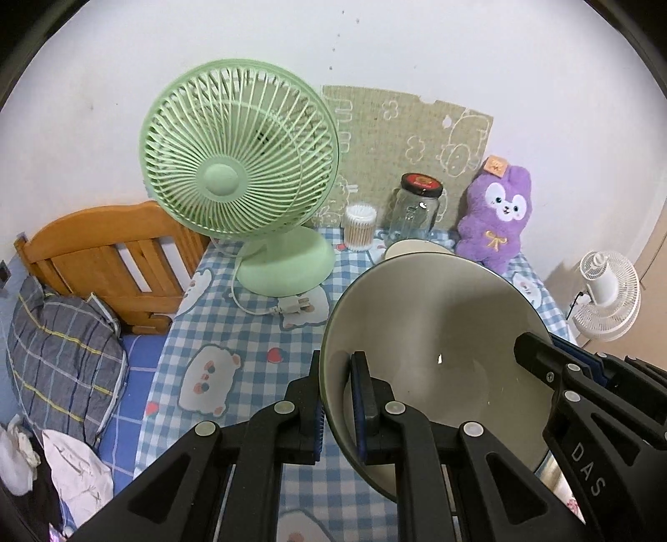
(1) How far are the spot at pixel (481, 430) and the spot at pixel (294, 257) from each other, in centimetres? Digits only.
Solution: 37.8
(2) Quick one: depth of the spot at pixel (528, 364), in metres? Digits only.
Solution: 0.105
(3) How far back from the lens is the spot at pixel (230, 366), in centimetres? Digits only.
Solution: 29.6
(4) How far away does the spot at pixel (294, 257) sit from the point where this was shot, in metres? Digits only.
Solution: 0.409
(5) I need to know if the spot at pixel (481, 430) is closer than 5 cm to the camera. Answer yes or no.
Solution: No
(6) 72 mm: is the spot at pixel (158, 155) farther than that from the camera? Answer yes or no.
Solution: Yes
